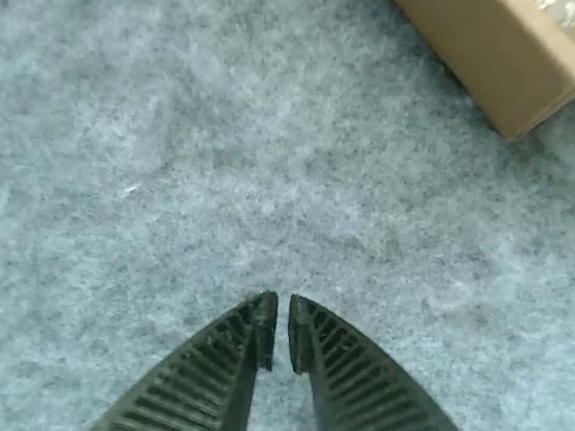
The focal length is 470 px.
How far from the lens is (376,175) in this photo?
0.460 ft

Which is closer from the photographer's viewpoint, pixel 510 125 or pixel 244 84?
pixel 510 125

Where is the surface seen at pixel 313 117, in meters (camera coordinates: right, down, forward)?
(0.008, -0.030, 0.145)

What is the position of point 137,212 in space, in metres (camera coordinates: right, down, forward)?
(-0.045, -0.001, 0.146)

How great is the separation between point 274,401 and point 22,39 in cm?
13.8

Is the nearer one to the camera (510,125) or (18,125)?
(510,125)

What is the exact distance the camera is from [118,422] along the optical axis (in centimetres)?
8.4

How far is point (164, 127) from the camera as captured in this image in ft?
0.488

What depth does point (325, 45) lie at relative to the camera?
0.148 meters

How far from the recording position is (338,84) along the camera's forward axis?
145 millimetres

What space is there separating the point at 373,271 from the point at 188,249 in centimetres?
5.5

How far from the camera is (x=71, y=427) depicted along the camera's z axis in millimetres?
139

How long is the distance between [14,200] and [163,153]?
48 millimetres

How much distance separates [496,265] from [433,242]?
0.019 metres

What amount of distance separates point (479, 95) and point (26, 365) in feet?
0.501

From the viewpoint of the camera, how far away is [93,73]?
0.503 feet

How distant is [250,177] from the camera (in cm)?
14.4

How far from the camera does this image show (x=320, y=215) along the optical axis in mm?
140

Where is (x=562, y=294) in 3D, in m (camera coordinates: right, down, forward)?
(0.079, 0.023, 0.131)

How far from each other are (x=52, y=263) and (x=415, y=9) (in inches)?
5.14
